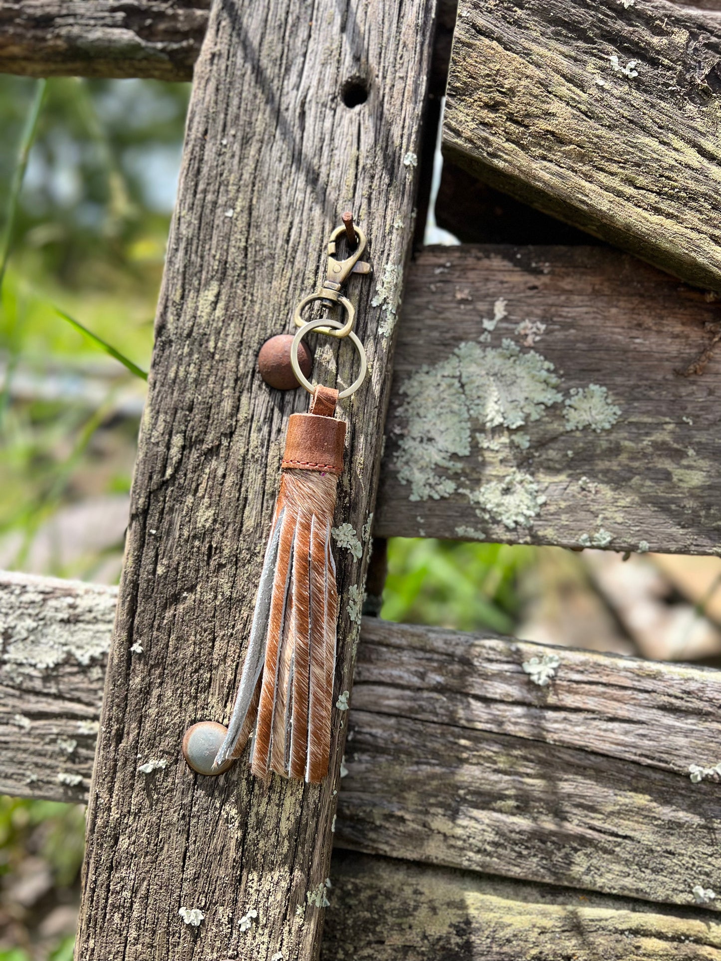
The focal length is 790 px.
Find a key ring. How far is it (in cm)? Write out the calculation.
Position in the image: (339, 328)
Endpoints: (295, 334), (363, 380)
Size in pixels = sqrt((363 - 295)^2 + (380 - 334)^2) = 82 px
Actual size: about 2.9 cm
Distance from the camera = focal length * actual size / size in pixels = 790 * 2.9 / 82 = 27.9 cm
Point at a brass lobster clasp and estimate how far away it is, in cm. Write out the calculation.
Position in the image: (337, 284)
Endpoints: (320, 332), (356, 227)
Size in pixels = sqrt((356 - 320)^2 + (332 - 227)^2) = 111 px
Actual size: about 4.1 cm
Distance from the camera = focal length * actual size / size in pixels = 790 * 4.1 / 111 = 29.2 cm
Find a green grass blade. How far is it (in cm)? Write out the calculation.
Position in the image: (103, 345)
Endpoints: (55, 307), (147, 378)
Size in pixels = sqrt((147 - 55)^2 + (378 - 307)^2) = 116 px
Actual size: about 5.1 cm
Distance from the camera = focal length * actual size / size in pixels = 790 * 5.1 / 116 = 34.7 cm
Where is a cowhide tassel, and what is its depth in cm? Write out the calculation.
Position in the image: (293, 612)
Endpoints: (276, 771), (322, 387)
Size in pixels = sqrt((322 - 276)^2 + (771 - 387)^2) = 387 px
Actual size: about 13.4 cm
Distance from the camera = focal length * actual size / size in pixels = 790 * 13.4 / 387 = 27.4 cm
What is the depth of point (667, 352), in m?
0.310
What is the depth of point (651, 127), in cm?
28.3
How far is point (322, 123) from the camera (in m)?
0.301
